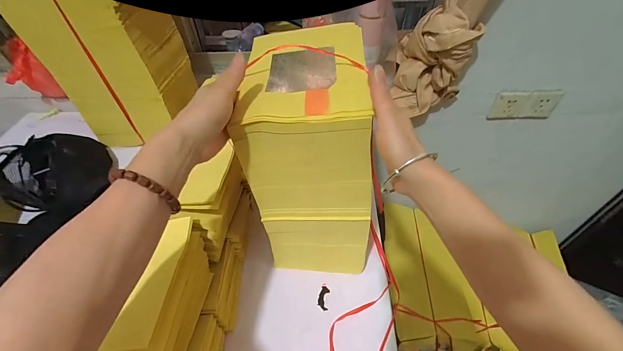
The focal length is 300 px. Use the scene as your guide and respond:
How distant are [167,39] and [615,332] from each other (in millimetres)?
818

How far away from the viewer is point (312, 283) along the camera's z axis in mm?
524

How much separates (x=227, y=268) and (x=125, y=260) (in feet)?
0.918

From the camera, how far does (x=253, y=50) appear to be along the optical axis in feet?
1.509

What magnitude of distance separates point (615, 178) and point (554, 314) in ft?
4.687

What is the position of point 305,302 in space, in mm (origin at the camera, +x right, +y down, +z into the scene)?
(-10, 213, 502)

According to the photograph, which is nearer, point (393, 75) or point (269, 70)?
point (269, 70)

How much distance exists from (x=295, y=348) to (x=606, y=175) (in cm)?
146.5

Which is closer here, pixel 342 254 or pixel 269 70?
pixel 269 70

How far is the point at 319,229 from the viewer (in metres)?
0.514

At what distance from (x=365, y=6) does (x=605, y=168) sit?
1241mm

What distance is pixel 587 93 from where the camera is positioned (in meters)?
1.189

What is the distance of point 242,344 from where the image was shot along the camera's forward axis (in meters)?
0.458

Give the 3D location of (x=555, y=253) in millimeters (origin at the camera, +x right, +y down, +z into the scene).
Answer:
(1008, 320, 1241)

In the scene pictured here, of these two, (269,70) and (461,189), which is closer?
(461,189)

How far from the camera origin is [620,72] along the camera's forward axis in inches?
41.98

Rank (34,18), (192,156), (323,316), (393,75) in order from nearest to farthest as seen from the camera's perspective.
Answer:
(192,156)
(323,316)
(34,18)
(393,75)

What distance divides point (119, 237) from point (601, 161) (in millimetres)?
1665

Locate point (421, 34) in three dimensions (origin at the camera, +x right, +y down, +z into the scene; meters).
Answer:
(0.262, -0.334, 0.715)

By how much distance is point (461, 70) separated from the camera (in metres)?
0.738

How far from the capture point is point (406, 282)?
988 millimetres

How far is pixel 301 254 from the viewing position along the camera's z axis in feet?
1.734

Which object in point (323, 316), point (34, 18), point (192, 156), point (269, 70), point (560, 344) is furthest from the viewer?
point (34, 18)
